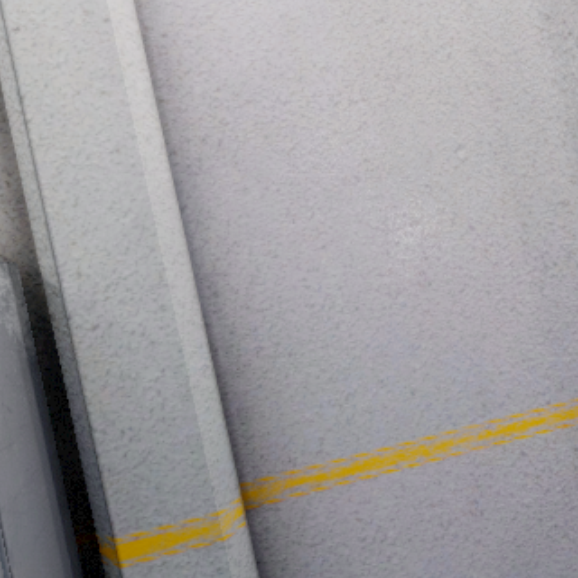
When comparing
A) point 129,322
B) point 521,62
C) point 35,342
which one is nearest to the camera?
point 129,322

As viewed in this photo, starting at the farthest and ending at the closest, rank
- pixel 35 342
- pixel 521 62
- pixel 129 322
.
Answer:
1. pixel 521 62
2. pixel 35 342
3. pixel 129 322

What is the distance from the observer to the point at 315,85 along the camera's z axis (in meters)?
2.47

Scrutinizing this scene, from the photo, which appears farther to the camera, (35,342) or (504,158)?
(504,158)

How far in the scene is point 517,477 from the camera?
8.55 ft

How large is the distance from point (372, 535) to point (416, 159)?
5.35 ft

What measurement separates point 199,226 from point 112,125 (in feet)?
1.77

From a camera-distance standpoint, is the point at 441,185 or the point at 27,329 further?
the point at 441,185

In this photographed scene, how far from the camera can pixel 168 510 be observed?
2.24 meters

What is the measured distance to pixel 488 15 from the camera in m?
2.53

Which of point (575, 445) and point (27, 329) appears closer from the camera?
point (27, 329)

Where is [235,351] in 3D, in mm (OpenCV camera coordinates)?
(-227, 256, 2473)

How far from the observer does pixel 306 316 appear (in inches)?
98.3

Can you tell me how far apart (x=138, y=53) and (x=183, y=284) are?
0.94m

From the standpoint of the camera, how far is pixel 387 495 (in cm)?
256

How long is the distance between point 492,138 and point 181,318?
1.57 m

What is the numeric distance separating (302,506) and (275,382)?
0.54 meters

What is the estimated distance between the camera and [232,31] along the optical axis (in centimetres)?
243

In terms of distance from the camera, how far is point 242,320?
247 centimetres

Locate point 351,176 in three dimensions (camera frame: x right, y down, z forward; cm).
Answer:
(27, -50, 249)

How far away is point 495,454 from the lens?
2.60m

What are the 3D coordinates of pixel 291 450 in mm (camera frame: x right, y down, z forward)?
(10, 677, 2511)

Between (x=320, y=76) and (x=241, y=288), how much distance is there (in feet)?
3.23
